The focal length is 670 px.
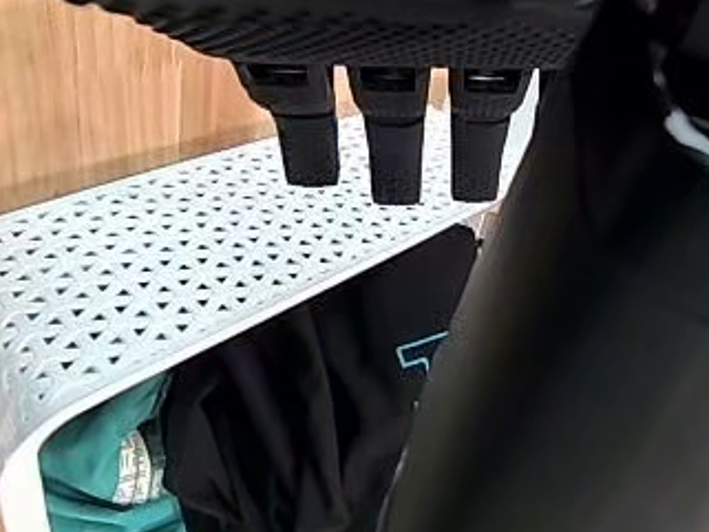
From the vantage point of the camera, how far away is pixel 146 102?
0.368 m

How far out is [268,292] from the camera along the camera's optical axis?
1.038 ft

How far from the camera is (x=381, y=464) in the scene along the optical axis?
0.378 metres

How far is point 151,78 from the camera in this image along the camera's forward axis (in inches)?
14.29

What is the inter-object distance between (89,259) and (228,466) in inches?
4.98

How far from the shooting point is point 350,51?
9.1 centimetres

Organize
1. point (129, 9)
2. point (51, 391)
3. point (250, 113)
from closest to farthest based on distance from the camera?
point (129, 9) → point (51, 391) → point (250, 113)

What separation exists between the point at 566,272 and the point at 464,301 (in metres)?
0.019

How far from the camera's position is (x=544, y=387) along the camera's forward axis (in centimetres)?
6.4

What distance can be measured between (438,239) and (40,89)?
20.6cm

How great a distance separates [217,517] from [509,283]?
1.140 feet

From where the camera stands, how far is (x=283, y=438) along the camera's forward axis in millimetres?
362

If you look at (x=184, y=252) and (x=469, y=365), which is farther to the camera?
(x=184, y=252)

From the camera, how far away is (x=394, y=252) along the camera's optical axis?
34.8cm

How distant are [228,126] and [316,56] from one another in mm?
325

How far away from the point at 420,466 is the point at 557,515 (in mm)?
18

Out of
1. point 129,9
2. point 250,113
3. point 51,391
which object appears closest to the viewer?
point 129,9

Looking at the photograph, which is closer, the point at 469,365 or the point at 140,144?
the point at 469,365

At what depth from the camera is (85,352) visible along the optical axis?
11.46 inches

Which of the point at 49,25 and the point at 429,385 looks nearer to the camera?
the point at 429,385

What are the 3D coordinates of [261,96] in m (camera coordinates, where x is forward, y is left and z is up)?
(0.160, 0.022, 0.040)

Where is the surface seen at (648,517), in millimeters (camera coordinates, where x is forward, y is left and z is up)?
(65, -29, -25)

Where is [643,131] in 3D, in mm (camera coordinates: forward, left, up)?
(52, -24, 11)
